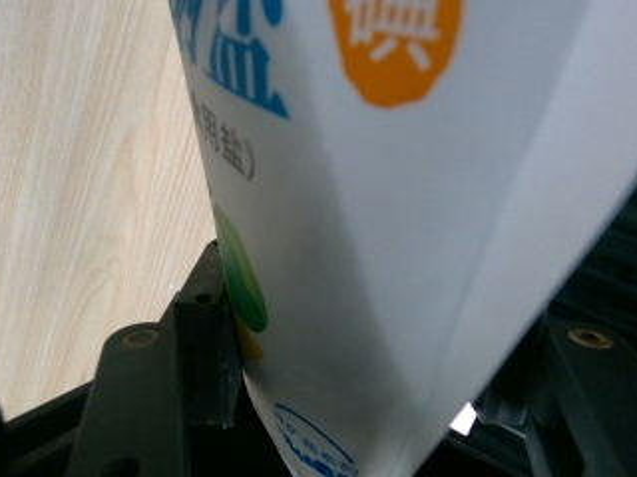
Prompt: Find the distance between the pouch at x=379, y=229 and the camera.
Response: 55 mm

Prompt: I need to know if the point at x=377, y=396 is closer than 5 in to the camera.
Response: yes

